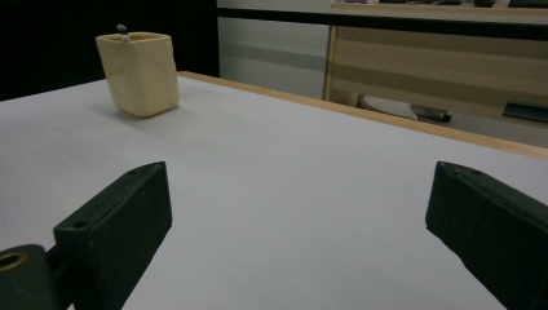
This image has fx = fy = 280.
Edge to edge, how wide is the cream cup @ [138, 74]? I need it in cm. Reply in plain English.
The cream cup @ [138, 74] has a width of 10.1 cm.
